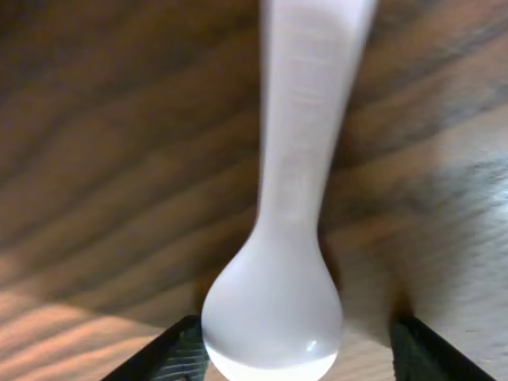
the white spoon located at x=272, y=311 in-plane end effector correction	5 millimeters left, then 13 millimeters up
